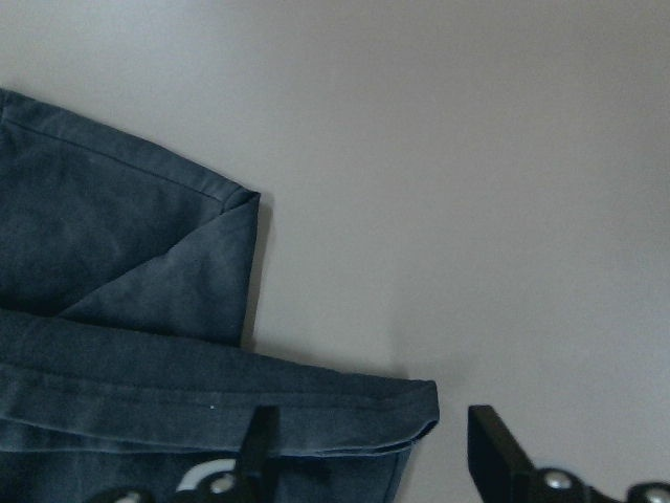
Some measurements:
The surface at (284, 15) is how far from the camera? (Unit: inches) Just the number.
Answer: 11
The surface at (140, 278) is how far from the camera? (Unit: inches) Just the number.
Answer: 10
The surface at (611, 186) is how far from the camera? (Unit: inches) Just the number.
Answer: 10
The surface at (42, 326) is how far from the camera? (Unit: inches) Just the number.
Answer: 9
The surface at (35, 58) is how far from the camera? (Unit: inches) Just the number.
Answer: 11
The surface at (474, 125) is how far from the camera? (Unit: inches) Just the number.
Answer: 10
